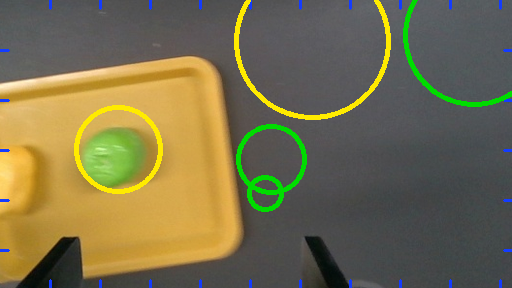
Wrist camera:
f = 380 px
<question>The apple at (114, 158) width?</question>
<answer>3.0 inches</answer>
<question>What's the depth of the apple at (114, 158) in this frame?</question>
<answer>17.2 inches</answer>
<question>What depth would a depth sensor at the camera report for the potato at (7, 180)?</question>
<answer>17.5 inches</answer>
